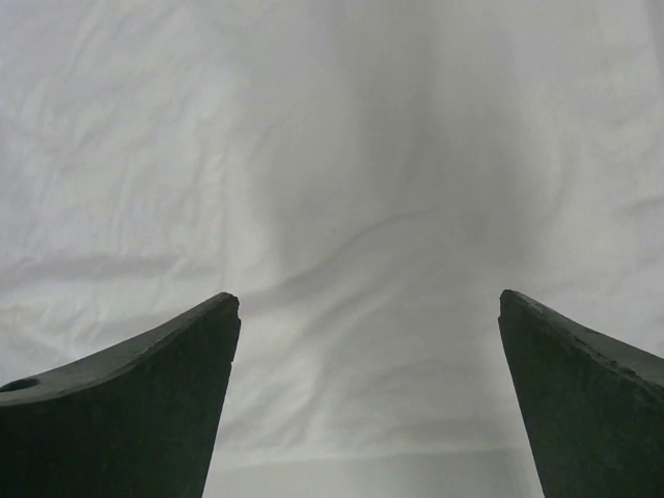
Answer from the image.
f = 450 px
Q1. How far back from the lens is the point at [464, 268], in centimetres? Answer in JSON.
A1. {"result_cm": 23.9}

Q2. How far back from the lens is the point at [169, 411], in centimetres? Answer in JSON.
A2. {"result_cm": 10.1}

Q3. How far back from the lens is the point at [25, 75], in centimetres? Answer in JSON.
A3. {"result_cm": 35.7}

Q4. How far back from the lens is the point at [123, 209], in centimetres? Answer in JSON.
A4. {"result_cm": 33.4}

Q5. How far back from the lens is the point at [309, 85], in centimetres? Answer in JSON.
A5. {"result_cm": 26.2}

